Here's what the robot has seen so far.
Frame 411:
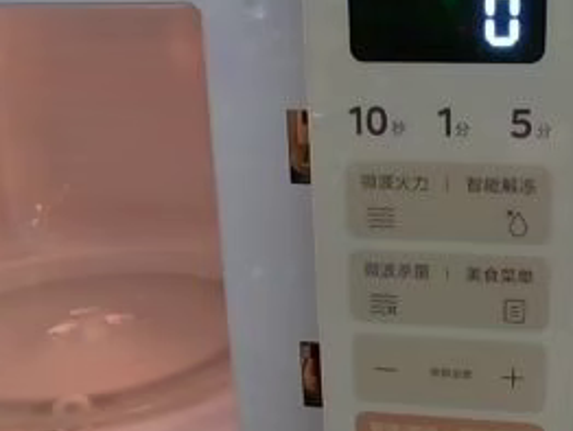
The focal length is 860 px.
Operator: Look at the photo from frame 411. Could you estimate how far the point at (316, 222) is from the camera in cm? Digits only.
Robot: 25.4
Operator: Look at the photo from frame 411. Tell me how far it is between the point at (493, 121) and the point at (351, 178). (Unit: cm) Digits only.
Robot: 4.4
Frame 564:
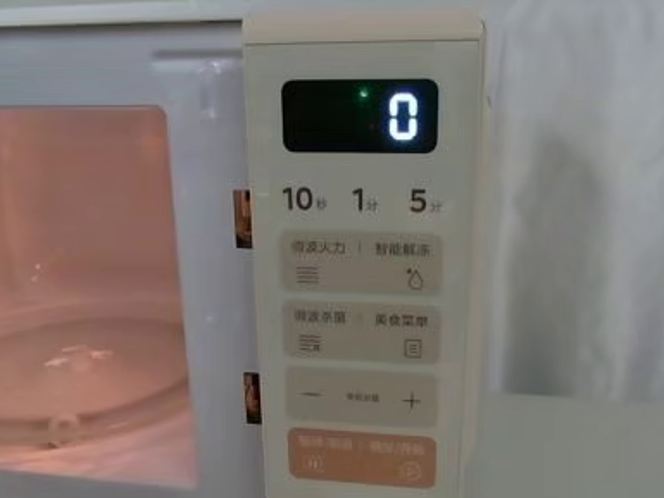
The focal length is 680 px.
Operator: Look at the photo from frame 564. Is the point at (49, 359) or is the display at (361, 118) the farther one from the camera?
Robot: point at (49, 359)
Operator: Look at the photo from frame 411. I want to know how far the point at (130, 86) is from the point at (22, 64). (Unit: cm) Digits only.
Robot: 7.3
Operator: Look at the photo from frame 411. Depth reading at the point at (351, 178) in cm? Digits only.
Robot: 24.7
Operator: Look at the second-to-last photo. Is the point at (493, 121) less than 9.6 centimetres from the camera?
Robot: No
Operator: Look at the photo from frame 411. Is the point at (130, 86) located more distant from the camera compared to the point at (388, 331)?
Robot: Yes
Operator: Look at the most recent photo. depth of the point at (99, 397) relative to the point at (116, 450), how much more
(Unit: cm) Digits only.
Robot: 6.2
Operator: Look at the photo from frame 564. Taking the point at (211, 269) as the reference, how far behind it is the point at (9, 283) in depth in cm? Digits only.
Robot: 33.0
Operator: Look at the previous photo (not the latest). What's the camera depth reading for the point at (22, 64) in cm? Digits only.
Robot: 60.8
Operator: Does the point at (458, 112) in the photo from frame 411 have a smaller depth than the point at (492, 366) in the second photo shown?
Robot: Yes
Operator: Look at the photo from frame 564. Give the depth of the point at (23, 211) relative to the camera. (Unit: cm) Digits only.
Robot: 59.0
